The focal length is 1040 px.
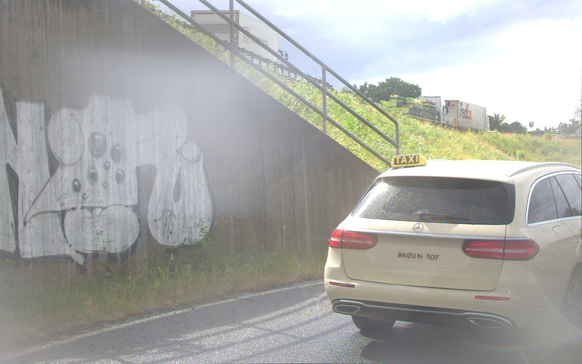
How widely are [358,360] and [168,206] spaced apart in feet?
20.8

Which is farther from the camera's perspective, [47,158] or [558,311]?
[47,158]

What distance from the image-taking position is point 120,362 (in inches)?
296

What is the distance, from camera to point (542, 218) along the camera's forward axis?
7236 mm

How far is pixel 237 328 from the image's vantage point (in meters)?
9.10

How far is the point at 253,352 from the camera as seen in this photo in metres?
7.93

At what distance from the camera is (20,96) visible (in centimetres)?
1146

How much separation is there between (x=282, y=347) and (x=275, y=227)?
23.2ft

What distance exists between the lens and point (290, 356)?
25.9ft

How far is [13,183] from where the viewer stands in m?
11.3

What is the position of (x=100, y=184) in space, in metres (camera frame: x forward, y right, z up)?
(12.48, -2.27, -0.07)

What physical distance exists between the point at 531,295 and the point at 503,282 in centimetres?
21

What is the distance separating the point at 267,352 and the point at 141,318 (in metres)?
1.92

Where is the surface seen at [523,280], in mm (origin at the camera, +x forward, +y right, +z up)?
(7209, 1631, -706)

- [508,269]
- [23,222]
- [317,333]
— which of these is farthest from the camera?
[23,222]

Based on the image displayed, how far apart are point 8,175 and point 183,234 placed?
310cm

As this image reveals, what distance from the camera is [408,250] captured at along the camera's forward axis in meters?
7.61

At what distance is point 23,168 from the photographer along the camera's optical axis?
11.4 meters

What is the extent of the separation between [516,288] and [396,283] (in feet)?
2.91

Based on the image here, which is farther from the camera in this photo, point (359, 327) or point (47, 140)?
point (47, 140)

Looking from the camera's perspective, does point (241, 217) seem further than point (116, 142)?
Yes

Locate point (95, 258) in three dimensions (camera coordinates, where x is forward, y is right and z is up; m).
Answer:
(12.31, -2.29, -0.95)

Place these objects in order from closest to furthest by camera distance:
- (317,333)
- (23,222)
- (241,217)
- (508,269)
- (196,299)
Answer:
1. (508,269)
2. (317,333)
3. (196,299)
4. (23,222)
5. (241,217)
